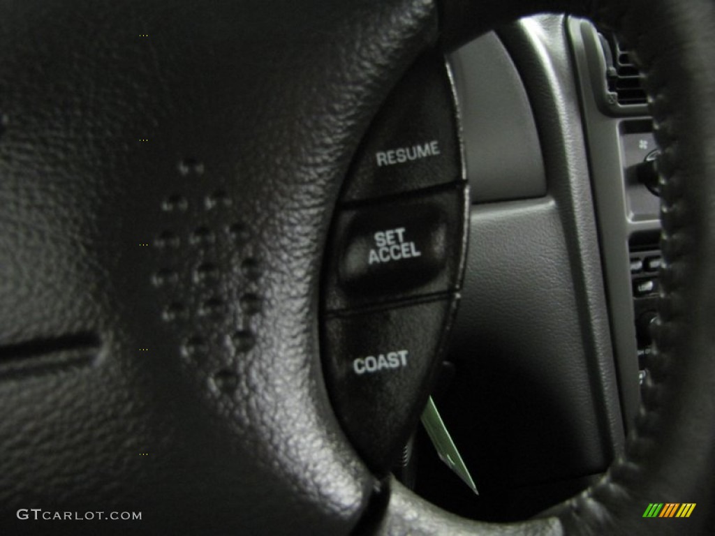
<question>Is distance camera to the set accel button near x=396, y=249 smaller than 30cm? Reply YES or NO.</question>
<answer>YES.</answer>
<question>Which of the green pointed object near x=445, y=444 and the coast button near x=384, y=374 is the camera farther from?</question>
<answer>The green pointed object.</answer>
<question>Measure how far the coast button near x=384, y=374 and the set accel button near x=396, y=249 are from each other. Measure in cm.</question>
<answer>2.5cm.</answer>
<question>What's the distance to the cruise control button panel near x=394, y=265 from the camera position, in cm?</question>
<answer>22.8cm.</answer>
